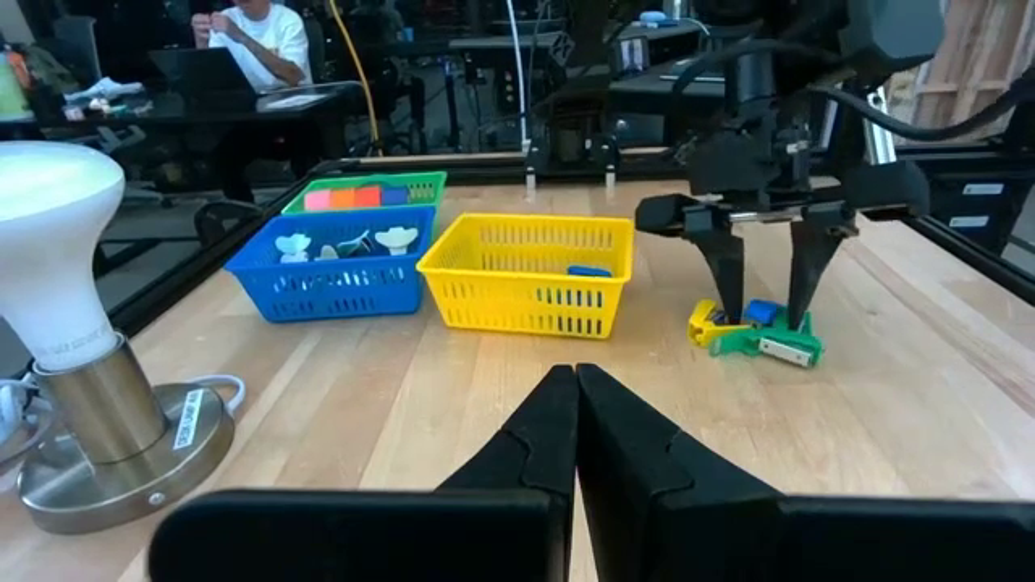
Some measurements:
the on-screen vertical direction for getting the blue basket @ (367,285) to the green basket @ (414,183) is up
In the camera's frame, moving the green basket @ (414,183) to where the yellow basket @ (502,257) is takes 10.2 centimetres right, 9.1 centimetres down and 10.4 centimetres back.
